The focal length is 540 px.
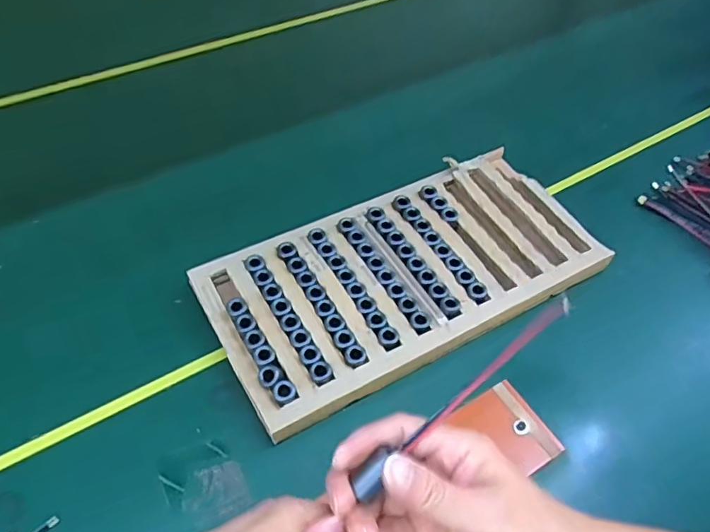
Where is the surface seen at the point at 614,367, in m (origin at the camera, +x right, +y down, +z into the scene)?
(0.234, 0.092, 0.470)

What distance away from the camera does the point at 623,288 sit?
53.1 centimetres

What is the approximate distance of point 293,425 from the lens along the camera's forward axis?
1.338 ft

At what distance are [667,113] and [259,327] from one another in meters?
0.62

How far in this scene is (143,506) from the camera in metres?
0.39

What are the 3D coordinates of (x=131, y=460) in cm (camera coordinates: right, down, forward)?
(-16.7, 14.7, 40.6)

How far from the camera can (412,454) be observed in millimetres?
286

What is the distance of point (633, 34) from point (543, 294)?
0.57 metres

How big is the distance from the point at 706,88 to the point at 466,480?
0.74 metres

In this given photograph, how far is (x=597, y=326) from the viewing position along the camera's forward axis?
0.50m

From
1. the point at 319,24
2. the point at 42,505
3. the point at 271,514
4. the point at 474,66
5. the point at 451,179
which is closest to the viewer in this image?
the point at 271,514

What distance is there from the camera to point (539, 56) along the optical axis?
76.3 centimetres

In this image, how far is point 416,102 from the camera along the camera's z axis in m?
0.74

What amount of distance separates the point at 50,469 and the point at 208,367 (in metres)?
0.13

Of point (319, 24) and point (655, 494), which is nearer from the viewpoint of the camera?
point (655, 494)

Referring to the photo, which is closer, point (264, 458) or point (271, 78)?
point (264, 458)

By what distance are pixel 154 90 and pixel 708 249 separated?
788mm

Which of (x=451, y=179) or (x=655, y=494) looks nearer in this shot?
(x=655, y=494)

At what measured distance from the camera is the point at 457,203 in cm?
54.9

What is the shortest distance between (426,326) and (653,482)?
21.7cm

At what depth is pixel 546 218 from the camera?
54.5 cm

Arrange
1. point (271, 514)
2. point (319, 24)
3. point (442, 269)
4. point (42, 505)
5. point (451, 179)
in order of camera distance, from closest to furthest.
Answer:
point (271, 514) → point (42, 505) → point (442, 269) → point (451, 179) → point (319, 24)

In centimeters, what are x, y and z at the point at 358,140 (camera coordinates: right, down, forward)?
(0.7, -15.8, 71.4)
